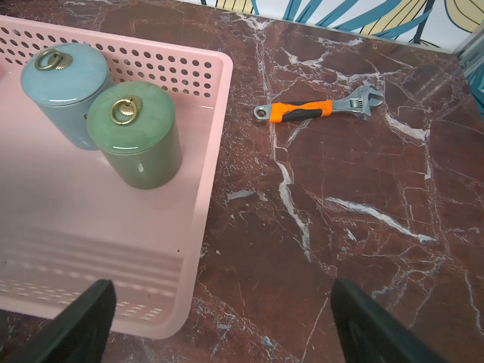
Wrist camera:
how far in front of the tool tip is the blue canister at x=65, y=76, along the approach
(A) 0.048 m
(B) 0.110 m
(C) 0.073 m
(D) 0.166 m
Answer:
(D) 0.166 m
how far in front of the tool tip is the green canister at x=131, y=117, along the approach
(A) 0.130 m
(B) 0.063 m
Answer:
(A) 0.130 m
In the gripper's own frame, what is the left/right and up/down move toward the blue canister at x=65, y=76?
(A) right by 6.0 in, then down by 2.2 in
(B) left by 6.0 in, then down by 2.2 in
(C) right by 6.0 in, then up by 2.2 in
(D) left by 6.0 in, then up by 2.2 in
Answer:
(D) left by 6.0 in, then up by 2.2 in
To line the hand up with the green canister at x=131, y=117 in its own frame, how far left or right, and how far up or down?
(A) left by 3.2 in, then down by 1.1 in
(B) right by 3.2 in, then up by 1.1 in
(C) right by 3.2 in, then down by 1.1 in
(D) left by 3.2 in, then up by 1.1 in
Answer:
(D) left by 3.2 in, then up by 1.1 in
